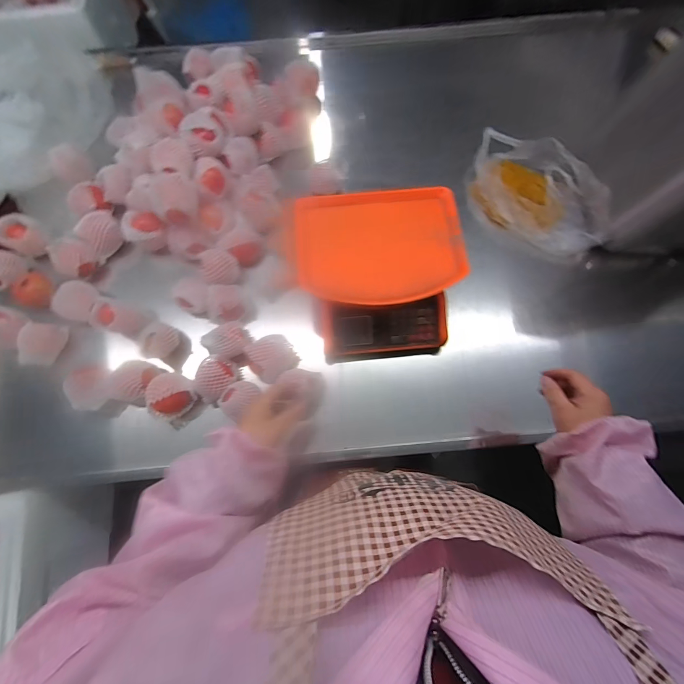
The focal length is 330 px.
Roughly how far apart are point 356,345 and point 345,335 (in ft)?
0.092

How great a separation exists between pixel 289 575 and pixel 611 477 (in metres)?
0.369

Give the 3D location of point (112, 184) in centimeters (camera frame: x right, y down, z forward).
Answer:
(-46.4, -31.8, 66.3)

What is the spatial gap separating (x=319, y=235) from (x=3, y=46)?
86.0 cm

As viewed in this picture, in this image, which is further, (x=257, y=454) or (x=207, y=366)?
(x=207, y=366)

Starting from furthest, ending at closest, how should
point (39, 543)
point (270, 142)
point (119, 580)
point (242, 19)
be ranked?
point (242, 19), point (270, 142), point (39, 543), point (119, 580)

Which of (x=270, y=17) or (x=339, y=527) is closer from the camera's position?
(x=339, y=527)

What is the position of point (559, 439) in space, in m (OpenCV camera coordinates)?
(0.276, 0.124, 0.417)

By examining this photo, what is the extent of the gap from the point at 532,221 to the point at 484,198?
0.359 ft

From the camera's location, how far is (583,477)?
0.382 m

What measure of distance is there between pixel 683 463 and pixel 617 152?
0.986 m

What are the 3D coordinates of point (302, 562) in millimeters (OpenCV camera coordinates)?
(-26, 149, 220)

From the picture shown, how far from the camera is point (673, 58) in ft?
1.776

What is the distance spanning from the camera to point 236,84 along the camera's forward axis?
0.657 m

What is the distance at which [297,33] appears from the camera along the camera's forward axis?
2.054 metres

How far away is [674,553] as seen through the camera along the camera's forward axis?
1.086 ft

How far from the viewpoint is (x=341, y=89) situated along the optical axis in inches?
61.11

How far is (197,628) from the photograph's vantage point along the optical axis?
0.190 m

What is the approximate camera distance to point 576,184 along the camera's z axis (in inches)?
25.61

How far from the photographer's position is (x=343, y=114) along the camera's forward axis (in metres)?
1.652

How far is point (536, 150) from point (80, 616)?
988 mm

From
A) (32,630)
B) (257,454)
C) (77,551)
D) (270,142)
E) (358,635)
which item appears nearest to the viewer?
(358,635)
